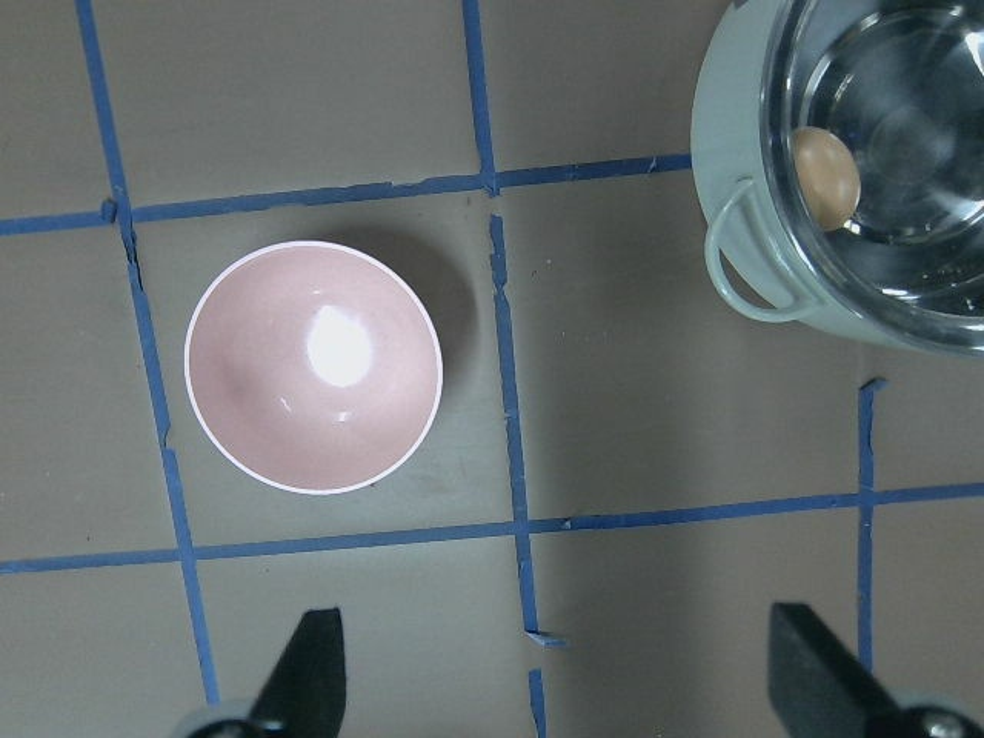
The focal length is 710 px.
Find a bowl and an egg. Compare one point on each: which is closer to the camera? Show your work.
Bowl: pixel (315, 369), depth ≈ 47.4 cm
Egg: pixel (827, 176), depth ≈ 37.1 cm
Compare the depths: 37.1 < 47.4
Closer to the camera: egg
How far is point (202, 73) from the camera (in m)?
0.45
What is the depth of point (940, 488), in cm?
49.1
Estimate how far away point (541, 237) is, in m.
0.46
